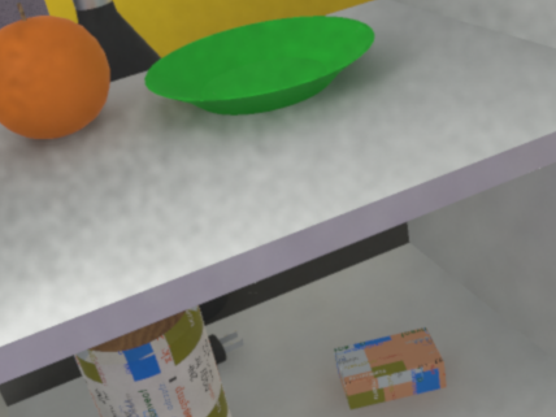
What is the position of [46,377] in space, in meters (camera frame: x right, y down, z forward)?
(-0.209, 0.152, 0.642)

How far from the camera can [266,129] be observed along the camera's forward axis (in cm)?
39.1

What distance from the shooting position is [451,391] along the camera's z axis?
521 mm

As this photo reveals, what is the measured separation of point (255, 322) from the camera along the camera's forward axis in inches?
24.80

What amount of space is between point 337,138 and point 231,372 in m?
0.281

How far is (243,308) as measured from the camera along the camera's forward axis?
67.7 cm

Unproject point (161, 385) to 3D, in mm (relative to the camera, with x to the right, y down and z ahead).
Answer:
(-71, 107, 436)

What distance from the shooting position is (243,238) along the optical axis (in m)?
0.298

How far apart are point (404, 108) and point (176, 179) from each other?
0.414 ft

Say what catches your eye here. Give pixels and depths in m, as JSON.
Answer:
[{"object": "box", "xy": [390, 368], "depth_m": 0.515}, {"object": "jar", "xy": [161, 403], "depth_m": 0.441}, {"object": "plate", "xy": [260, 64], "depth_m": 0.477}]

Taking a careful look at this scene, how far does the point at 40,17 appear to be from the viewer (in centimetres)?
41.7

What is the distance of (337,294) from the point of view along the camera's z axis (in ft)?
2.113

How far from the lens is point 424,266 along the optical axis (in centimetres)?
65.5
